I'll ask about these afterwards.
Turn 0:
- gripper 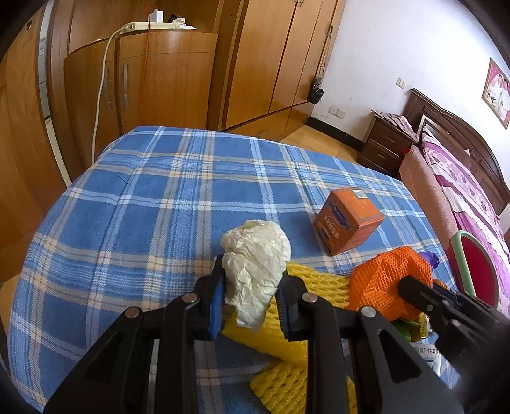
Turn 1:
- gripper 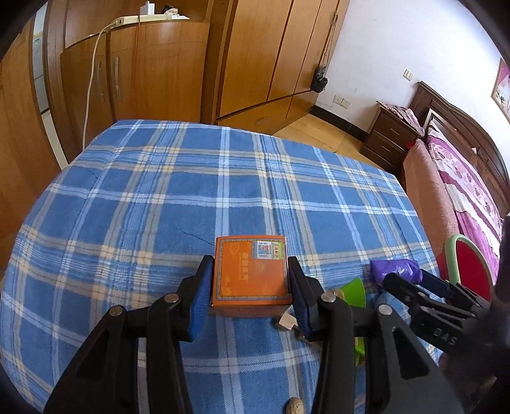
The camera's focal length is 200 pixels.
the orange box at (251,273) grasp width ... 4.1 cm
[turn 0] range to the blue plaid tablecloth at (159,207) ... 17.3 cm
